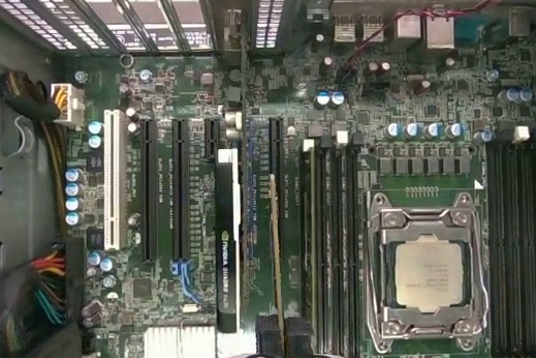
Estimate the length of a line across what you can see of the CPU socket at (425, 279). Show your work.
True span ≈ 8.3 cm
Opposite edges: (424, 208), (427, 337)
Apparent span = sqrt((427 - 424)^2 + (337 - 208)^2) = 129 px
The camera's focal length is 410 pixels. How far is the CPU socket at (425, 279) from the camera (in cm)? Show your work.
Distance from the camera = focal length * true span / apparent span = 410 * 8.3 / 129 = 26.4 cm
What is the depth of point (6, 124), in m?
0.211
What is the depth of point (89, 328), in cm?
26.0
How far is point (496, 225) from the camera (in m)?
0.265
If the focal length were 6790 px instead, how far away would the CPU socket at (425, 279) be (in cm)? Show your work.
Distance from the camera = focal length * true span / apparent span = 6790 * 8.3 / 129 = 436.9 cm
